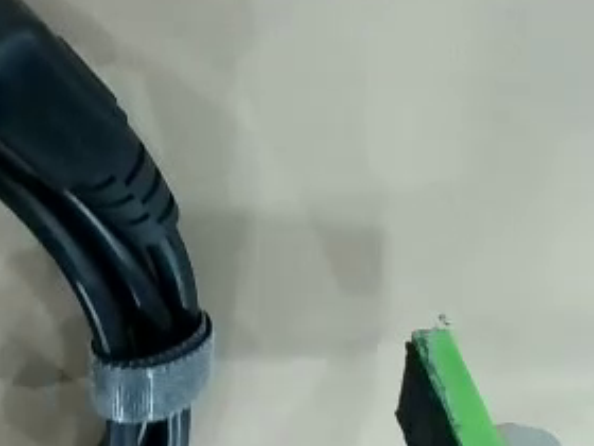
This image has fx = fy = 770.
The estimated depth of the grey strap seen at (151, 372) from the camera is 132 mm.
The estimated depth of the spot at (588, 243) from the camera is 169 mm.
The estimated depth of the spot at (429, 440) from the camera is 128 mm.
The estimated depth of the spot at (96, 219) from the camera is 122 mm.
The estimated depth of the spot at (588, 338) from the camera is 182 mm.
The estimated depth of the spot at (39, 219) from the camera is 122 mm.
